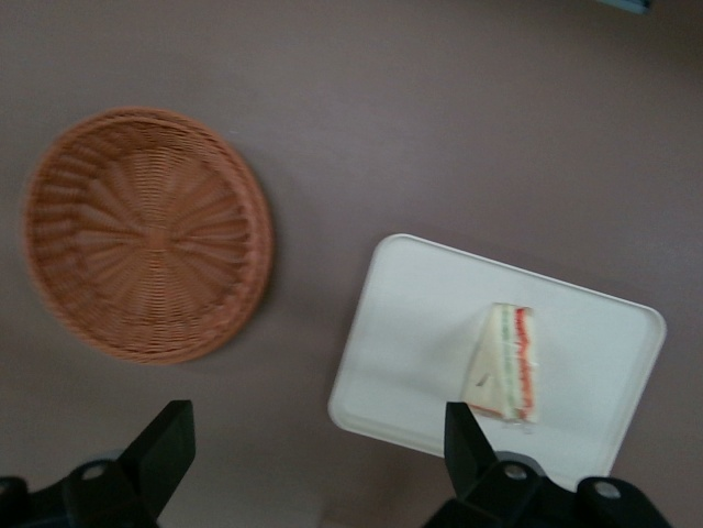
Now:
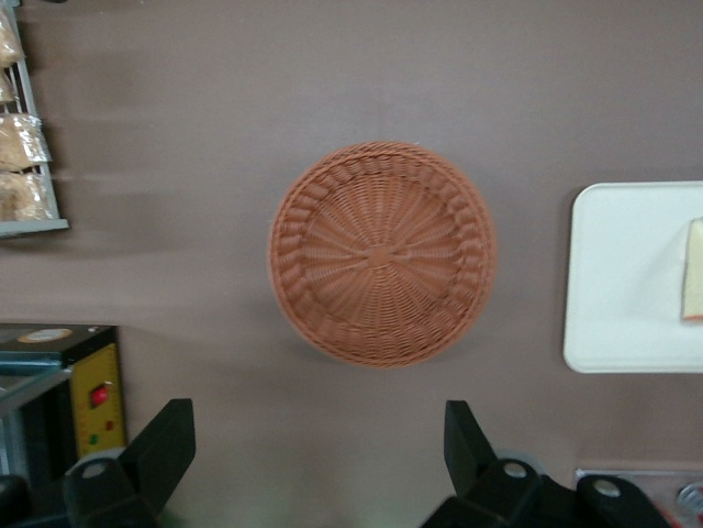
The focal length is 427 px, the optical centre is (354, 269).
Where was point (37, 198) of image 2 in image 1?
out of view
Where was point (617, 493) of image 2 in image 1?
on the gripper
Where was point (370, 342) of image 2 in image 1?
[122, 328]
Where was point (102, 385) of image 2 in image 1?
out of view
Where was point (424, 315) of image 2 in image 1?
[191, 317]
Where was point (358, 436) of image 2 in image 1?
[94, 428]
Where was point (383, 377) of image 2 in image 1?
[137, 372]
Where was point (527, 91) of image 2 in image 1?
[362, 115]
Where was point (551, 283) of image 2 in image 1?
[338, 324]
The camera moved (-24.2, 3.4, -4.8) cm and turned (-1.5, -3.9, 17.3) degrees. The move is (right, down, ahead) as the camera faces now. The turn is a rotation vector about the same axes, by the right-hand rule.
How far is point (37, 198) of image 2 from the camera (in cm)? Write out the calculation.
Same point in image 1: out of view, so can't triangulate
Depth by eye ≈ 57.2 cm
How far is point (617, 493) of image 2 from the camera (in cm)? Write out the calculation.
Same point in image 1: it moves with the camera, so can't triangulate
Depth by eye ≈ 9.2 cm
